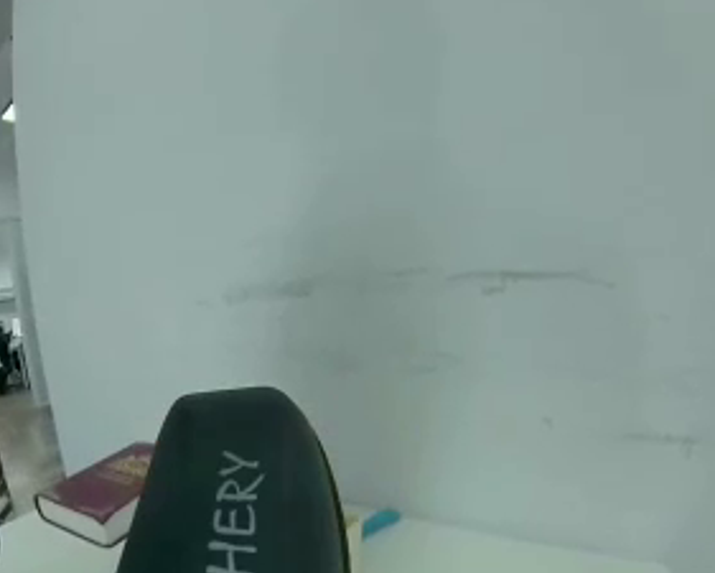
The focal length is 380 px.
> What is the depth value of point column 240, row 110? Round it. Tell me briefly.
Depth: 51 centimetres.
> How far does the camera sit from point column 31, row 278? Round it. Answer in a sentence.
Point column 31, row 278 sits about 71 centimetres away.
> Determine whether point column 451, row 324 is located at a distance greater than 30 centimetres from the camera. Return a boolean.
True
> Relative to the camera, is point column 49, row 281 farther off than point column 426, row 373? Return a boolean.
True
> Please give distance of point column 477, row 273 from point column 426, row 373. Round it. Tell me briefly.
Just about 12 centimetres.
